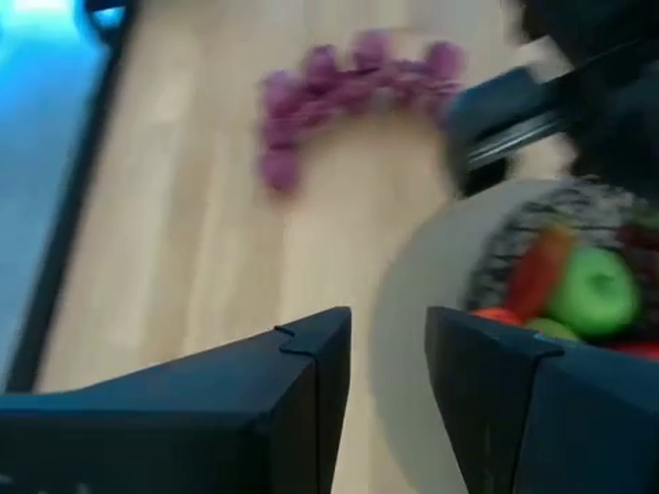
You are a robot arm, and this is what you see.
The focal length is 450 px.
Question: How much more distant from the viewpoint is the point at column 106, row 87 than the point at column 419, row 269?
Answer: approx. 13 cm

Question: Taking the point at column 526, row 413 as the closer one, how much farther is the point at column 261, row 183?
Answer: approx. 46 cm

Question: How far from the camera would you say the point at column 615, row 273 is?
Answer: approx. 35 cm

